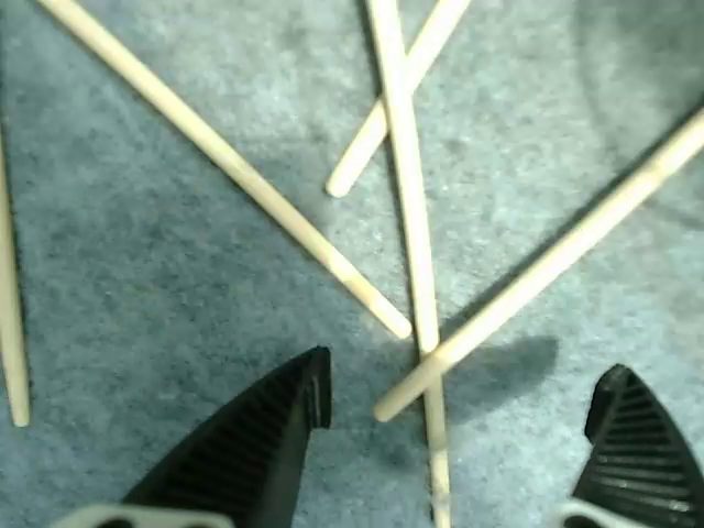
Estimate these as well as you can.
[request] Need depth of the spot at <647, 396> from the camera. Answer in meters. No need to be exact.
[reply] Roughly 0.10 m from the viewpoint.
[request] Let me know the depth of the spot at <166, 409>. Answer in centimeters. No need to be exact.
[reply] I'd say 16 cm.
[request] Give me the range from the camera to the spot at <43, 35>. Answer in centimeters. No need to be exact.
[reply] Close to 12 cm.
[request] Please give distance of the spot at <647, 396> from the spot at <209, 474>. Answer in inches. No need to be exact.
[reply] roughly 3 in
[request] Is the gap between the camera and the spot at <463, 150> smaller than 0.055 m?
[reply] No.
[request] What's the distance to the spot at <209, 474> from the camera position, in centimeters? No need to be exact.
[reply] About 8 cm.
